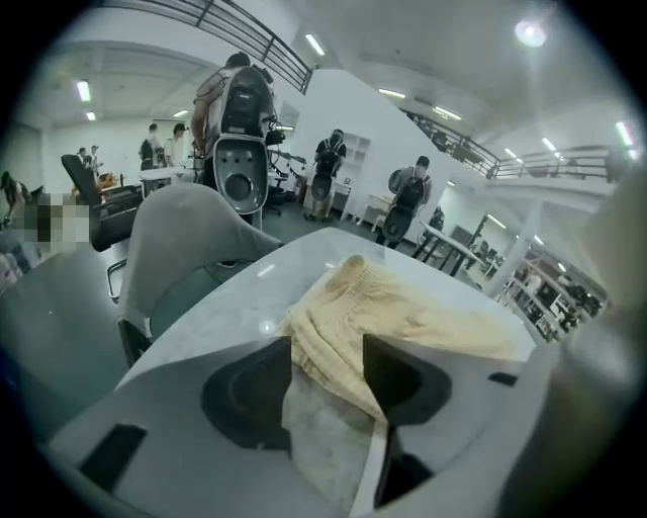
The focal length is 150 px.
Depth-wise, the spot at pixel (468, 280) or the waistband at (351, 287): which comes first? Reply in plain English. Of the spot at pixel (468, 280) and the waistband at (351, 287), the shallower in depth is the waistband at (351, 287).
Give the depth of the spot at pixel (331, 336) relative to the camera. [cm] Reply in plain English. Seen from the camera, the spot at pixel (331, 336) lies at a depth of 15.6 cm.
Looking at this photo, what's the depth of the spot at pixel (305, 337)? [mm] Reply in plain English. Looking through the camera, the spot at pixel (305, 337) is about 144 mm away.
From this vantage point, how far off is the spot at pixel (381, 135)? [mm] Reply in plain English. The distance from the camera to the spot at pixel (381, 135) is 2677 mm.
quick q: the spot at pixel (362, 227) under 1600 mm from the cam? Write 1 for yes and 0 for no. 0
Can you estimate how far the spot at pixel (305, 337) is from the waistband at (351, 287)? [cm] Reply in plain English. A string stretched from the waistband at (351, 287) to the spot at pixel (305, 337) would measure 9.7 cm.
